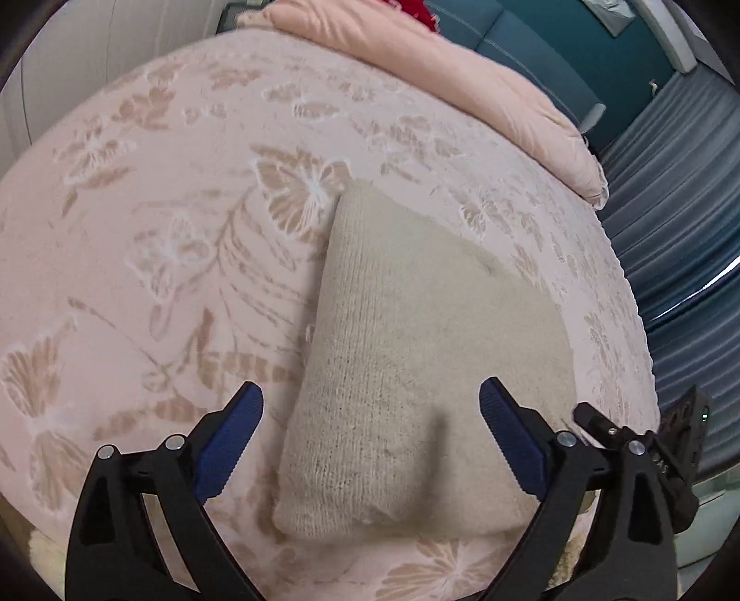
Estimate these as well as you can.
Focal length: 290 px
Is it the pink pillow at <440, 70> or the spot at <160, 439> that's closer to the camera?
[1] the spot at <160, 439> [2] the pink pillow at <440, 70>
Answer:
1
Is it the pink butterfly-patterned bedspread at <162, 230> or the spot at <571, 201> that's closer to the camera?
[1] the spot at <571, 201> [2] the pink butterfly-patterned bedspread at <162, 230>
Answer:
2
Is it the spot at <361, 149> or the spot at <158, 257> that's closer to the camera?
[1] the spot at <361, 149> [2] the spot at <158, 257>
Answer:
2
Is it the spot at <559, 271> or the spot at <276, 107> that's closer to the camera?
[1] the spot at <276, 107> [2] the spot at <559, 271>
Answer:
1
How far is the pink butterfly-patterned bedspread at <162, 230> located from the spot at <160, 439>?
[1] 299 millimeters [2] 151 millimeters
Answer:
2
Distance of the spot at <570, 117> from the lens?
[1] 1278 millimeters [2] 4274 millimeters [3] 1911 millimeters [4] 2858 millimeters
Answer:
1
